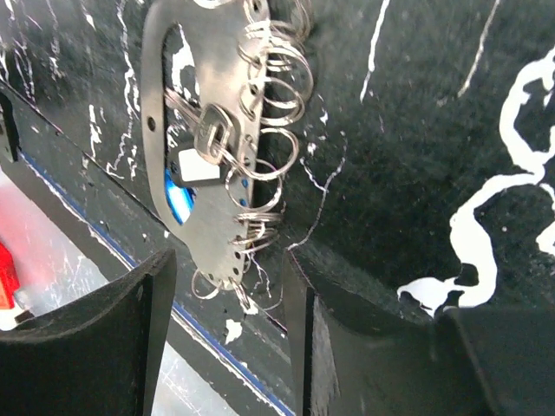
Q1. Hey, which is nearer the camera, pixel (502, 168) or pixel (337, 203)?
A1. Pixel (502, 168).

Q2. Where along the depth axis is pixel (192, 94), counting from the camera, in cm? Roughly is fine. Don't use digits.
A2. Seventeen centimetres.

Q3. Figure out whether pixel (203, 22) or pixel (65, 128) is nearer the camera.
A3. Pixel (203, 22).

